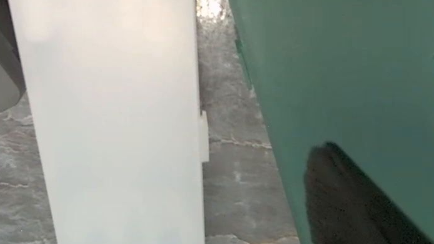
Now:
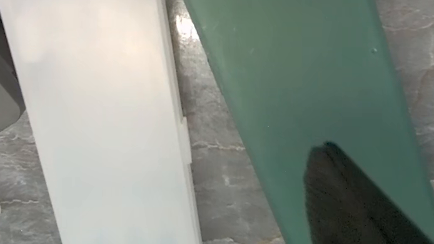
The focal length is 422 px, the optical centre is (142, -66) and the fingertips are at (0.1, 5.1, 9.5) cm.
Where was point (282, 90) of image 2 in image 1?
[323, 91]
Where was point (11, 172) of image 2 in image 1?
[0, 154]
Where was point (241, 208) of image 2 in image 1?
[250, 205]
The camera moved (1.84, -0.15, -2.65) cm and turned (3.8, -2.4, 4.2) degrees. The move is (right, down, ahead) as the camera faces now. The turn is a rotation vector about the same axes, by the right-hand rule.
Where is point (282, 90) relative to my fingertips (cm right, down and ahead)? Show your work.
Match in image 1: (323, 91)
Lens distortion: small
Without the rotation = (323, 91) rotated by (-3.8, 2.4, -4.2) degrees = (362, 112)
Shift in x = 362 - 282 = 80 px
Pixels from centre = 362 - 142 = 220 px
Depth = (focal length · move right - pixels from centre · move ahead) / shift = (422 · 1.84 - 220 · (-2.65)) / 80 = (776.48 - (-583)) / 80 = 1359.48 / 80 = 17.0 cm
Right of the camera ≈ 5.7 cm
Down from the camera ≈ 5.9 cm
Offset = (right, down, depth) - fingertips = (5.7, 5.9, 17.0) - (0.1, 5.1, 9.5) = (5.6, 0.8, 7.5) cm
If I closed now, would that point be between the fingertips? no
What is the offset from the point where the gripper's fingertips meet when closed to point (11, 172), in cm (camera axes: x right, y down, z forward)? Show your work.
Match in image 1: (0, 154)
Lens distortion: small, but non-square pixels can throw off triangulation
Depth ≈ 23.5 cm
Right of the camera ≈ -7.3 cm
Down from the camera ≈ 12.4 cm
Offset = (right, down, depth) - fingertips = (-7.3, 12.4, 23.5) - (0.1, 5.1, 9.5) = (-7.4, 7.3, 14.0) cm
If I closed now, would that point be between the fingertips? no
